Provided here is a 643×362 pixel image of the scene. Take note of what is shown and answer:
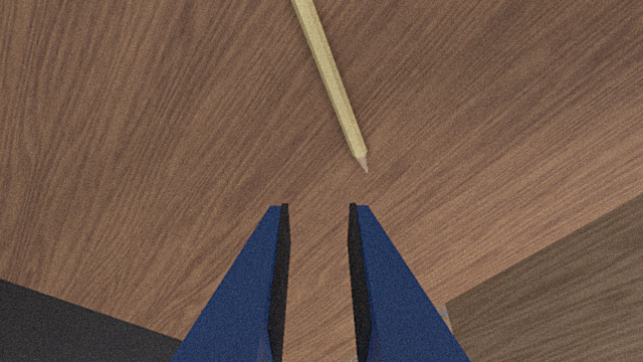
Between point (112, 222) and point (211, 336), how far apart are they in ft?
0.706

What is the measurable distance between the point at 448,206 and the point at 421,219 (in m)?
0.019

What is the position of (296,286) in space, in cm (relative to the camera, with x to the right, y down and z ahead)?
(-1.9, 8.1, 27.8)

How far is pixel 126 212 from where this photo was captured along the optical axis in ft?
0.764

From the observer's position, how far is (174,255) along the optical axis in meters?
0.259

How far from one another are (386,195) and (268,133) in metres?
0.080

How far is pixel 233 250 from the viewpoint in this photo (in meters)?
0.254

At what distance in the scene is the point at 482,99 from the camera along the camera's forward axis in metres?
0.175

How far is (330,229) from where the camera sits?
237 mm

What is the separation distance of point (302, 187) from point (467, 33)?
11.7 cm

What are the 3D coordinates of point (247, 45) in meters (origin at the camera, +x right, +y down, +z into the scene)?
(-0.033, -0.061, 0.163)

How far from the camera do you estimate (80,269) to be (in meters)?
0.273

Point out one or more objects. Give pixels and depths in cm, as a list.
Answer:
- pencil (331, 77): 16.3 cm

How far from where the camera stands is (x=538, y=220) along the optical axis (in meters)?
0.226

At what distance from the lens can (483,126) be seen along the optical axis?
185 millimetres

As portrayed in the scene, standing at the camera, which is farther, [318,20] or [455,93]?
[455,93]

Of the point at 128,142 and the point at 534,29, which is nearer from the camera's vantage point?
the point at 534,29

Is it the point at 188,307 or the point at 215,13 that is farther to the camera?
the point at 188,307
